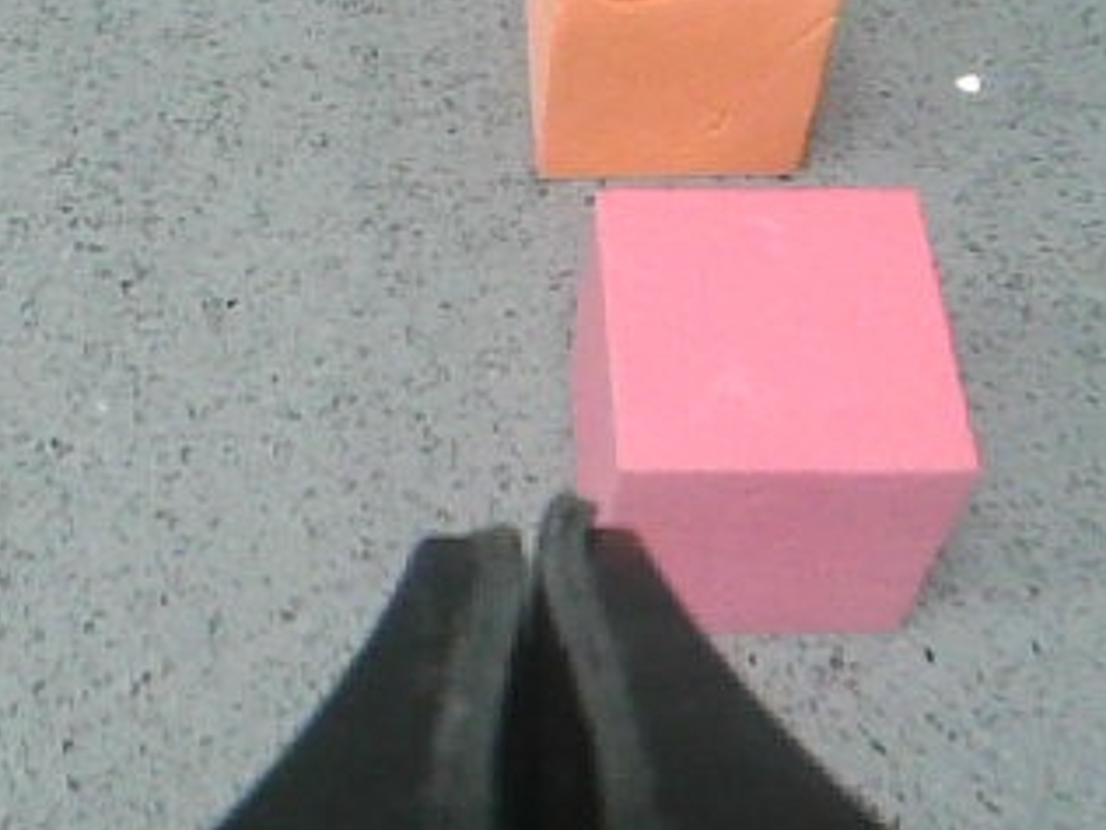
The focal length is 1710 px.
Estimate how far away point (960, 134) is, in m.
0.400
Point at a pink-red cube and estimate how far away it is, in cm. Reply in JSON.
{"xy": [775, 422], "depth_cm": 27.8}
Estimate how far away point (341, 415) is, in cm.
34.5
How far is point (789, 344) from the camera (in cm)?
28.7
